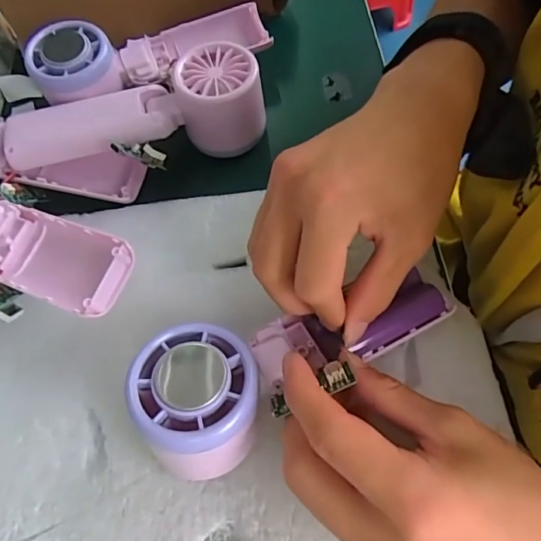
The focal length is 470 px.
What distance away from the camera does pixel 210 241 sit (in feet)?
0.960

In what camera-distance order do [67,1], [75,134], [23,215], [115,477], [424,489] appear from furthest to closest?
[67,1] > [75,134] > [23,215] > [115,477] > [424,489]

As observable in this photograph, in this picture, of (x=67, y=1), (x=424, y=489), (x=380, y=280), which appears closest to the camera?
(x=424, y=489)

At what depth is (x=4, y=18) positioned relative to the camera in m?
0.333

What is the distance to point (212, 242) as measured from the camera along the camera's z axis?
0.293 meters

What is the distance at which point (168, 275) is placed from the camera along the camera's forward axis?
285mm

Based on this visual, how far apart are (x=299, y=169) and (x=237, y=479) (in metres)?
0.152

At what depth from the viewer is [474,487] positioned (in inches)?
6.51

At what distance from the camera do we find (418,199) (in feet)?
0.658

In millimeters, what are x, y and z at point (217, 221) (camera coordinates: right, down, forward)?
(-33, -31, 297)

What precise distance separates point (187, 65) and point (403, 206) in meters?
0.177

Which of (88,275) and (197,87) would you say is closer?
(88,275)

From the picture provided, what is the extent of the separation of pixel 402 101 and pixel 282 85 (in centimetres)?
18.0

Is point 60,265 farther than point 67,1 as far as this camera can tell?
No

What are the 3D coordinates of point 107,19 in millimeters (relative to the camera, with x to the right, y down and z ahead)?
(-123, -191, 354)

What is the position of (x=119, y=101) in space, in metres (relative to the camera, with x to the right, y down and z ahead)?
(-0.099, -0.111, 0.307)

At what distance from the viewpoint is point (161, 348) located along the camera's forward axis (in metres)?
0.214

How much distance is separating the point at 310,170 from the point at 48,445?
19.3cm

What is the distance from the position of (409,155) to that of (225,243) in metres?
0.133

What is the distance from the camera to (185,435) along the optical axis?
7.47 inches

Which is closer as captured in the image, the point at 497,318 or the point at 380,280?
the point at 380,280

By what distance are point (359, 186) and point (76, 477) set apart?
19.6 cm

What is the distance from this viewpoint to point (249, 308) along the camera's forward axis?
274 millimetres
